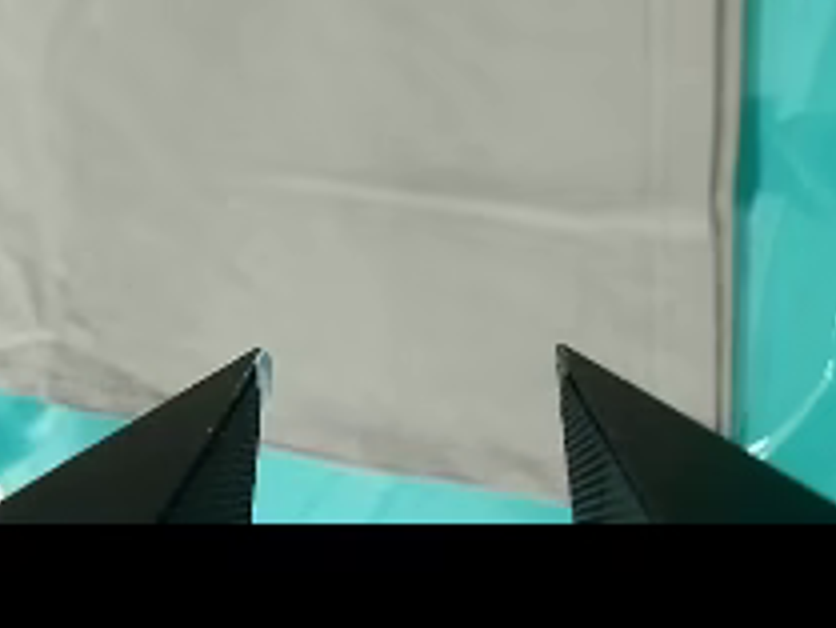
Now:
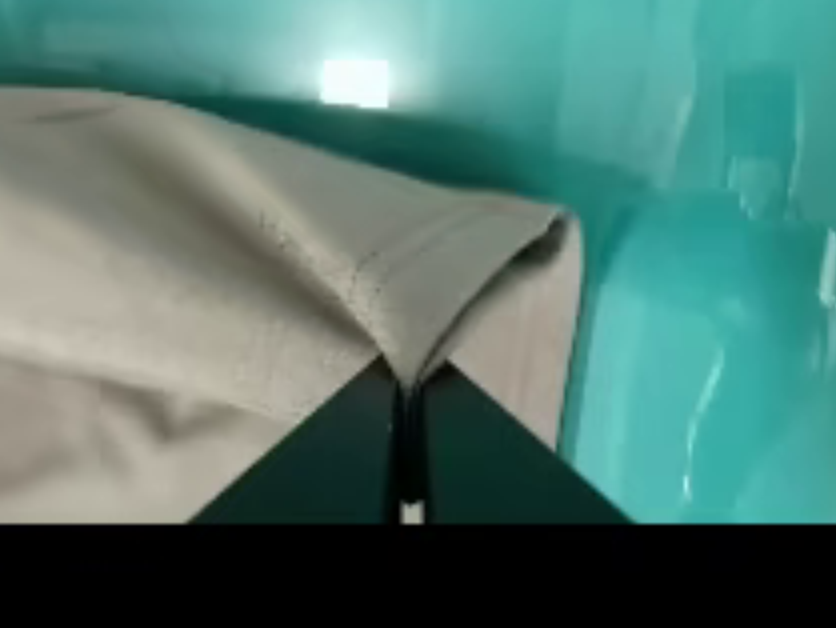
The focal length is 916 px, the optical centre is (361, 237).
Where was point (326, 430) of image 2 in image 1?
on the gripper
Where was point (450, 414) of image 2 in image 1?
on the gripper
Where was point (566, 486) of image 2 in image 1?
on the gripper
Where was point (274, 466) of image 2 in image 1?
on the gripper
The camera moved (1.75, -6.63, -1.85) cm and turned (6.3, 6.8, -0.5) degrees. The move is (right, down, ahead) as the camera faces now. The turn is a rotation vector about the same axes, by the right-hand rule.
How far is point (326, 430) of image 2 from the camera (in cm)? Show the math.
Same point in image 1: it moves with the camera, so can't triangulate
Depth by eye ≈ 12.9 cm
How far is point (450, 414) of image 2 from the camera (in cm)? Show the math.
Same point in image 1: it moves with the camera, so can't triangulate
Depth by eye ≈ 13.4 cm
